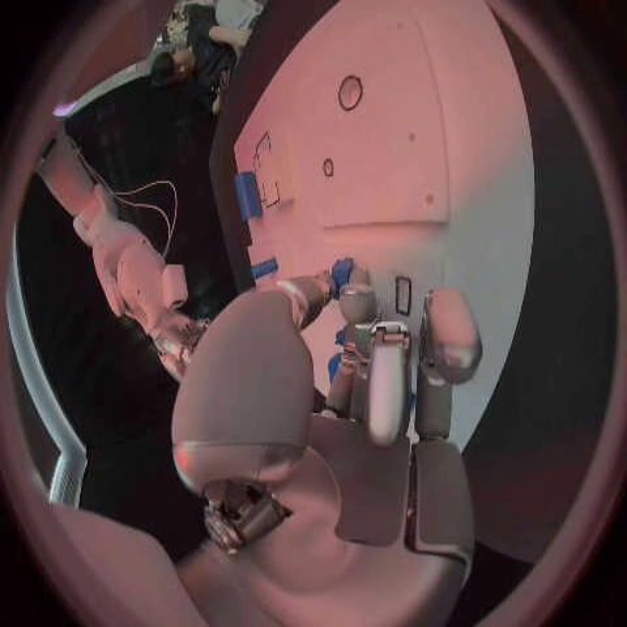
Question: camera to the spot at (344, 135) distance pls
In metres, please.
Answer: 0.104 metres, roughly.

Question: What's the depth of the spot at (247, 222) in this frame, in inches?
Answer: 12.6 inches.

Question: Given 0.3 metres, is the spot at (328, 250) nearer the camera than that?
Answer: yes

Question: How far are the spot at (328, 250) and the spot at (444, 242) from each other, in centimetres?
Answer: Estimated: 10.3 centimetres.

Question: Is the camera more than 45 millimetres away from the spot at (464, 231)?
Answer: yes

